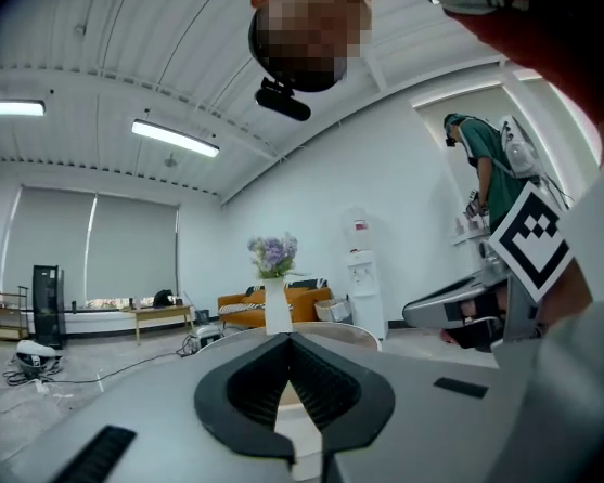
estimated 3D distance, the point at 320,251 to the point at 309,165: 1.32 m
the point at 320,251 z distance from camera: 2.15 m
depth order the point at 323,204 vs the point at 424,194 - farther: The point at 323,204
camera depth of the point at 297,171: 2.51 m
